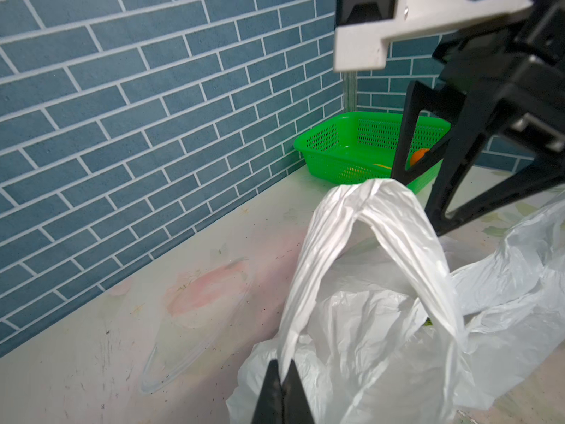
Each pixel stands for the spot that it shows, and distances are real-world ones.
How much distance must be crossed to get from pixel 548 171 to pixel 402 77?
71.8 centimetres

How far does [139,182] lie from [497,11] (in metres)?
0.588

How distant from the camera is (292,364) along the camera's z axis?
0.255ft

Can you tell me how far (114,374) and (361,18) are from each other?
0.525 metres

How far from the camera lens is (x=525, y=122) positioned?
10.2 centimetres

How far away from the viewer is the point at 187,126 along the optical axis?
0.560 m

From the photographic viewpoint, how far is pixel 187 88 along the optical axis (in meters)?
0.540

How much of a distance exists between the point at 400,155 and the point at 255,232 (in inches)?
16.65

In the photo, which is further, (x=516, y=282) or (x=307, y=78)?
(x=307, y=78)

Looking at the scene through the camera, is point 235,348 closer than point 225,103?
Yes

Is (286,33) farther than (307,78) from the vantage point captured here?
No

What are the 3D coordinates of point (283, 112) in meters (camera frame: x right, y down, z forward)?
(0.002, -0.269, 0.722)

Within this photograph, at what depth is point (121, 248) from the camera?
550 millimetres

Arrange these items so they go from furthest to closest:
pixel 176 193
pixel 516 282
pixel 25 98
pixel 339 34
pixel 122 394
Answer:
pixel 176 193
pixel 25 98
pixel 122 394
pixel 516 282
pixel 339 34

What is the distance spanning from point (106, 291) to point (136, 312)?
124 mm

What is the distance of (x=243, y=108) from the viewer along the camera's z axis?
63.7cm

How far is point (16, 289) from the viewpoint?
1.484 ft

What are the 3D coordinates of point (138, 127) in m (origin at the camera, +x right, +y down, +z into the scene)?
(-0.298, -0.161, 0.502)

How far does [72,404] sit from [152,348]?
0.430 ft

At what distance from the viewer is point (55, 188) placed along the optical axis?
44.6 centimetres

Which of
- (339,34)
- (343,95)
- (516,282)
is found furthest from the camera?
(343,95)

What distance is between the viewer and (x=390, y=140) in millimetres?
723

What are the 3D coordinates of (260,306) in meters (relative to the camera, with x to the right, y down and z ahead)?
(-0.039, 0.159, 0.413)
